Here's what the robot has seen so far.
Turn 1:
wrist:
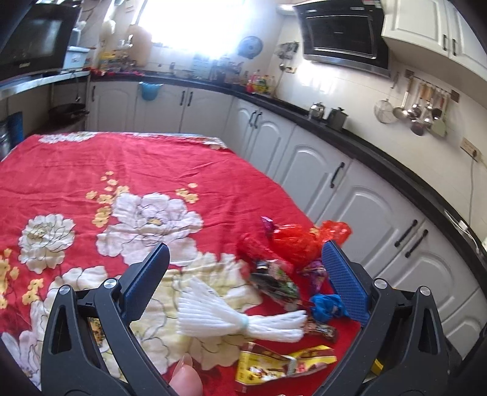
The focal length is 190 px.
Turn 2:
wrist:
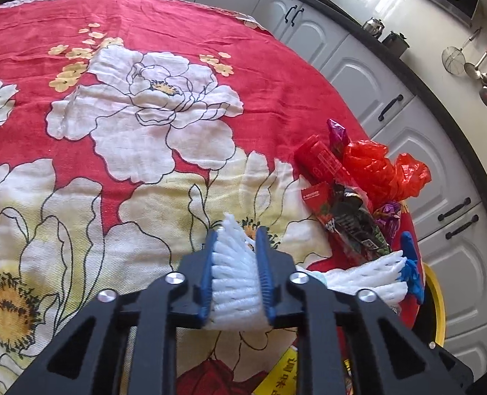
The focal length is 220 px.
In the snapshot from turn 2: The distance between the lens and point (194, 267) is 9 cm.
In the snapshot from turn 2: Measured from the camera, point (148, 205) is 12 cm away.
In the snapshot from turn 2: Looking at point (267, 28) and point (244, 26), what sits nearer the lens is point (244, 26).
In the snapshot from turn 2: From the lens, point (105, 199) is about 11 cm away.
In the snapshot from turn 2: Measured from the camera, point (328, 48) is 77 cm away.
